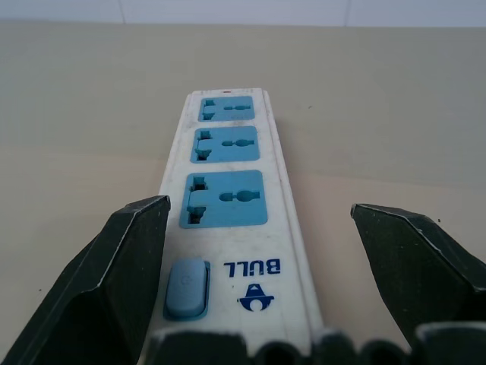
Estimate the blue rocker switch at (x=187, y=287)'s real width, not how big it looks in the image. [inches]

0.5 in

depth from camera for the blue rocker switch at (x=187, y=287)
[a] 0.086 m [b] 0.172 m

[a]

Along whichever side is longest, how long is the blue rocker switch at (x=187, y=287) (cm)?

1.8 cm

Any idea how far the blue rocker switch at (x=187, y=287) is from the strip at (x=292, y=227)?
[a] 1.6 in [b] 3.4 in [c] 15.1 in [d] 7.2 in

[a]

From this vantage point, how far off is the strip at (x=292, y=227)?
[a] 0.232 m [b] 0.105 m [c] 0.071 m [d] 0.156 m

[b]

